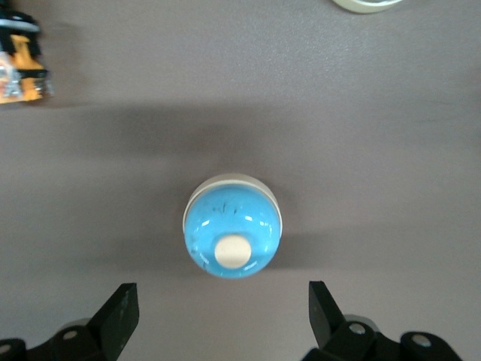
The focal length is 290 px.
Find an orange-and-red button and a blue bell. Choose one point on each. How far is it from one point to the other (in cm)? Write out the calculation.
Orange-and-red button: at (18, 65), depth ≈ 15.1 cm
Blue bell: at (234, 226), depth ≈ 16.0 cm
Gap in the image plane ≈ 14.1 cm
Depth gap = 16.0 - 15.1 = 0.9 cm
Straight-line distance = √(gap in the image plane² + depth gap²) = √(14.1² + 0.9²) = 14.1 cm
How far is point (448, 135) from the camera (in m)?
0.180
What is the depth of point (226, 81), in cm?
17.0
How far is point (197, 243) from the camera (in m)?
0.166
